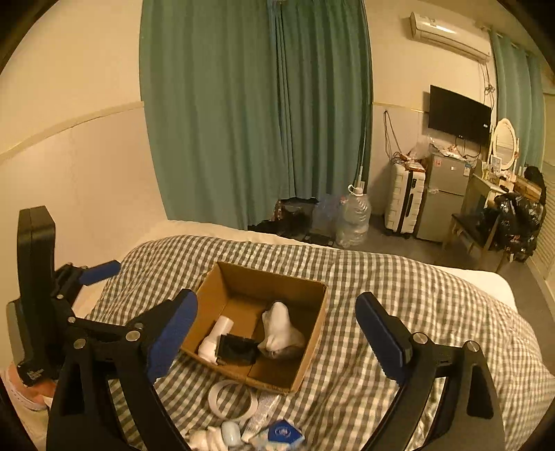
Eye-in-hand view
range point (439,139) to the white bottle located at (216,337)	212.8 cm.
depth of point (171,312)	7.7 cm.
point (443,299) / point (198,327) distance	52.1 cm.
